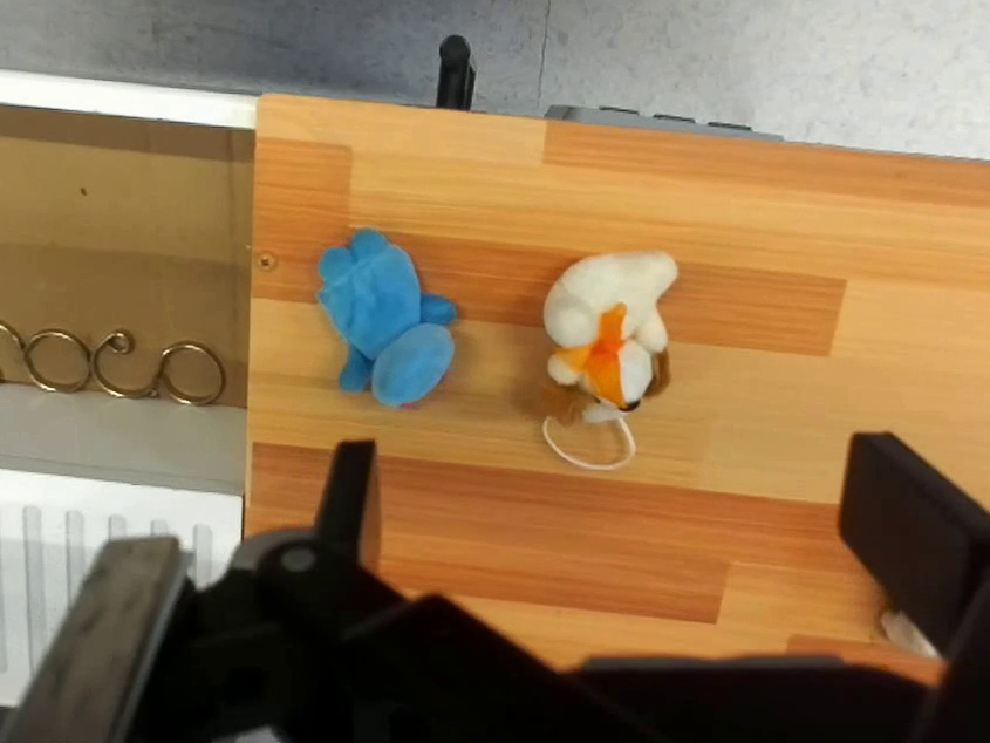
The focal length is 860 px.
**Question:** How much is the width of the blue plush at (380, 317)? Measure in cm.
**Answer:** 4.6 centimetres.

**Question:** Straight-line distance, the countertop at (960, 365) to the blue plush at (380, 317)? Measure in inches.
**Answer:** 9.3 inches.

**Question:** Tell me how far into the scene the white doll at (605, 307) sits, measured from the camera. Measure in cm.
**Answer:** 33.4 centimetres.

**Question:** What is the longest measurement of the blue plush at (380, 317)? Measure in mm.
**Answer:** 70 millimetres.

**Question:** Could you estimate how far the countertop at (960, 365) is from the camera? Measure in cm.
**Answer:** 35.3 centimetres.

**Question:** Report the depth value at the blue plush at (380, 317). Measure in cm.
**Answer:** 32.3 centimetres.

